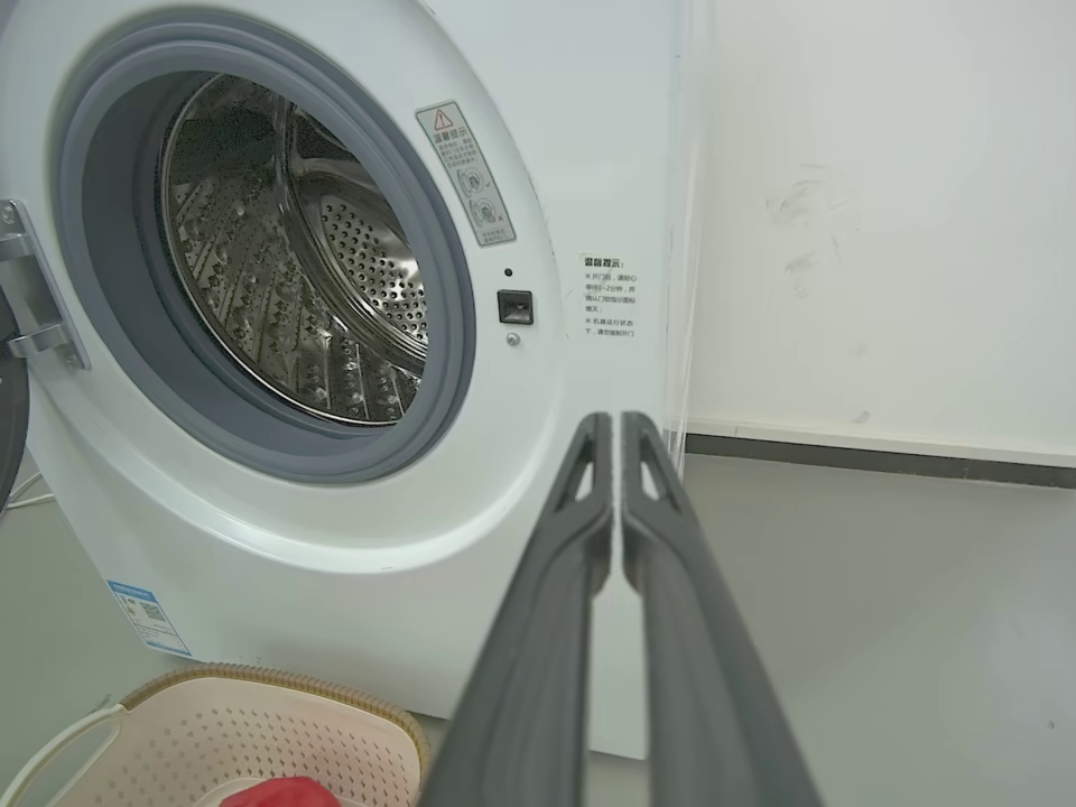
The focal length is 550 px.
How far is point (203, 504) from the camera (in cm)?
51.6
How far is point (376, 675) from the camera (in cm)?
56.5
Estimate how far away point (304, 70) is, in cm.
31.1
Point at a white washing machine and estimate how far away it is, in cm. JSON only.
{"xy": [334, 203], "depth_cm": 73.0}
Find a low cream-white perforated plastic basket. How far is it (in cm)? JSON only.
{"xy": [220, 726], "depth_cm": 51.3}
